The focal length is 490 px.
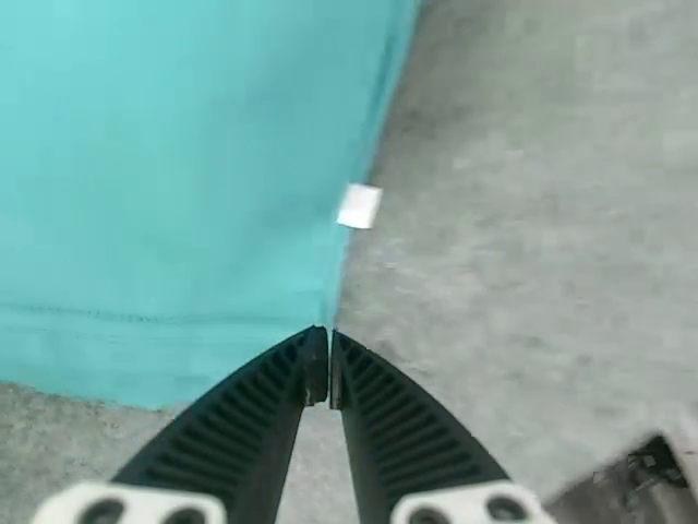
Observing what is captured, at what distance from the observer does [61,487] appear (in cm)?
18.6

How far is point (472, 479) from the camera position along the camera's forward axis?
84 millimetres

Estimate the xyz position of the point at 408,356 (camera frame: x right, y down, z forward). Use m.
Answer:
(0.019, 0.037, 0.195)

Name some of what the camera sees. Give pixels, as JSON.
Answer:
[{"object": "teal shirt", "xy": [164, 164]}]

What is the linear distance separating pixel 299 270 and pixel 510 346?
0.09 m

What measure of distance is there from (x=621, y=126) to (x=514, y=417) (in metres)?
0.12

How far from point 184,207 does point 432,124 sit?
87mm

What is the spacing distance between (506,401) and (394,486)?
138 millimetres

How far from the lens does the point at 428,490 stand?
0.08m

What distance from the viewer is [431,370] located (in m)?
0.20

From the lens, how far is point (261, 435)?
0.09m

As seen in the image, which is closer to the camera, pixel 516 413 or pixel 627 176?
pixel 627 176

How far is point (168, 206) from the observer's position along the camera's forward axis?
156mm

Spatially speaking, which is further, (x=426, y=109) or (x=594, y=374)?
(x=594, y=374)

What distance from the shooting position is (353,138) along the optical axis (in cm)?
16.2

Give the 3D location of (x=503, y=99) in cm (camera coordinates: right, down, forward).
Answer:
(5.0, -5.7, 17.1)

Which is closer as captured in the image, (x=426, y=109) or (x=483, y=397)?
(x=426, y=109)

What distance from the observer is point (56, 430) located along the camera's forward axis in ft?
0.59
